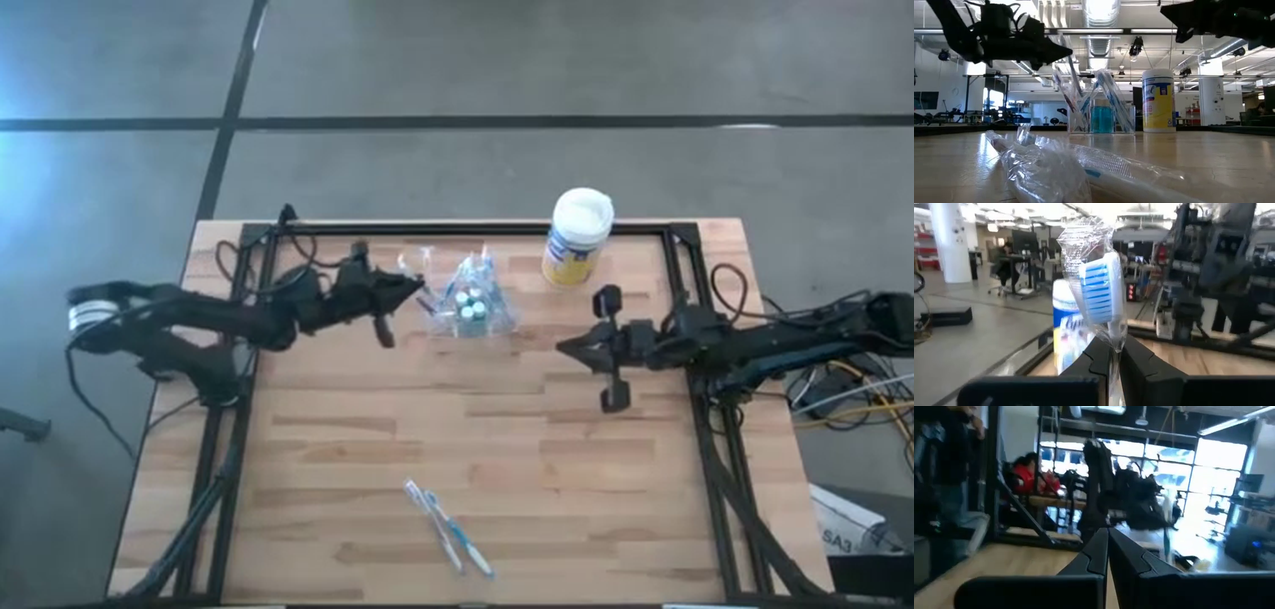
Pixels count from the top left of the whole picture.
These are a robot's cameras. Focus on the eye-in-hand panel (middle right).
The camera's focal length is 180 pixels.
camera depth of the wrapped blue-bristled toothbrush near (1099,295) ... 9 centimeters
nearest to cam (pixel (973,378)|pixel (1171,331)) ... Pixel (1171,331)
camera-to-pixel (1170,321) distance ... 58 centimeters
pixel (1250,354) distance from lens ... 50 centimeters
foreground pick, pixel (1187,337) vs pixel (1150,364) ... Pixel (1150,364)
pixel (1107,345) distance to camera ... 8 centimeters
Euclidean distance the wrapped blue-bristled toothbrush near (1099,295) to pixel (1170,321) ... 55 centimeters
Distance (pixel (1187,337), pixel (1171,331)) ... 5 centimeters
